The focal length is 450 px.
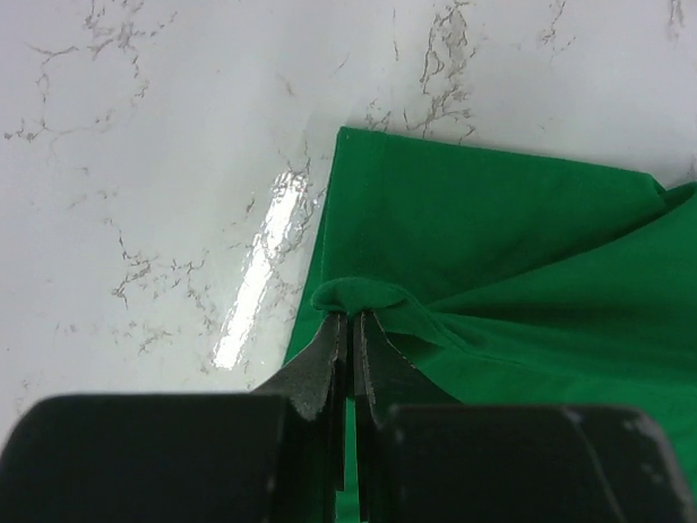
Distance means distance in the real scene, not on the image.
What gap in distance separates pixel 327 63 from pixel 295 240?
0.08 metres

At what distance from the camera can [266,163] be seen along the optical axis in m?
0.20

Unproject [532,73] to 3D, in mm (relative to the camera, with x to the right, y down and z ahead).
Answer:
(82, -84, 194)

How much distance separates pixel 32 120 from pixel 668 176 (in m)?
0.29

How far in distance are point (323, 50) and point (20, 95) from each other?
13.7cm

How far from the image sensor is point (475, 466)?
0.101ft

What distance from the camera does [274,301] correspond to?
21.3 cm

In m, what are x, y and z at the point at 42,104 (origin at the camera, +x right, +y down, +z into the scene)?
(-0.137, -0.070, 0.199)

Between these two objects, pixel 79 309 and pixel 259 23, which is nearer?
pixel 259 23

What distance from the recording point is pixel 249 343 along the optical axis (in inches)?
8.56

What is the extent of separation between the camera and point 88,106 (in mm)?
199

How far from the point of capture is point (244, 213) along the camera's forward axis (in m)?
0.21

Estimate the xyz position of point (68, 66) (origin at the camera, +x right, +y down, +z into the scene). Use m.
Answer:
(-0.124, -0.086, 0.196)

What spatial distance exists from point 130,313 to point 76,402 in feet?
0.66

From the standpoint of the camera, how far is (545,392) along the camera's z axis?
0.21 metres

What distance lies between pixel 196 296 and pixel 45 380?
0.297ft

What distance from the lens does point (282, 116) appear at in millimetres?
198

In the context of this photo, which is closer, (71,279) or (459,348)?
(459,348)

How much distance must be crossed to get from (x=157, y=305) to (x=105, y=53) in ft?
0.38

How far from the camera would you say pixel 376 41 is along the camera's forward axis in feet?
0.63
